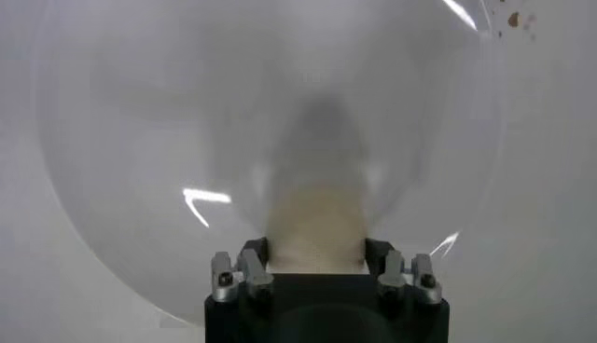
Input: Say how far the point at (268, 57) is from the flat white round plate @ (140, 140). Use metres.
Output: roughly 0.112 metres
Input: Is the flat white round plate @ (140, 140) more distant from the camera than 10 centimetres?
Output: yes
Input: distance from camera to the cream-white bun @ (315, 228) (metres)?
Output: roughly 0.227 metres
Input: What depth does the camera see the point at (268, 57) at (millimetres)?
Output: roughly 224 millimetres
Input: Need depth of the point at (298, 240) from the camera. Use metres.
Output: roughly 0.225 metres
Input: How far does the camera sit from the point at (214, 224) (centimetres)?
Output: roughly 23.8 centimetres
